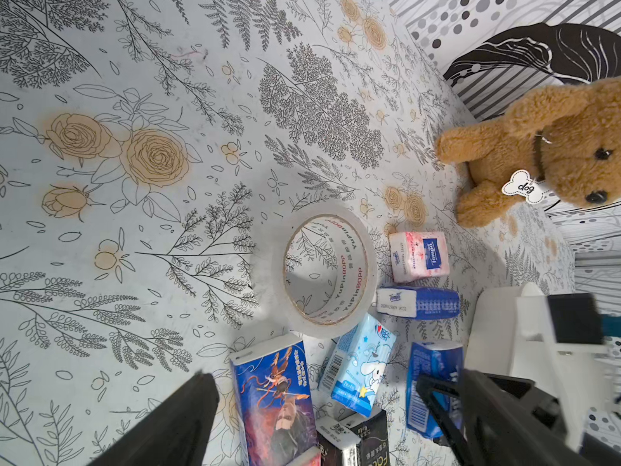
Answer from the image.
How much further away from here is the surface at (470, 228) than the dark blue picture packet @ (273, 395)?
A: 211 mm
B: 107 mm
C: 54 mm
A
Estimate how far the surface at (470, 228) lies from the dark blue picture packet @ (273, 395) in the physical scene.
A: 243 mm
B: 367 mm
B
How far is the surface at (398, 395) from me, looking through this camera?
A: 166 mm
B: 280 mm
B
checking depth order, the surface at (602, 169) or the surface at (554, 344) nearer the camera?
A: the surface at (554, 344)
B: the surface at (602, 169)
A
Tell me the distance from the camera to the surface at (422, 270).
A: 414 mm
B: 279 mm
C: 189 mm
B
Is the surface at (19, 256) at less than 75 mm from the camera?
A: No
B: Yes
A
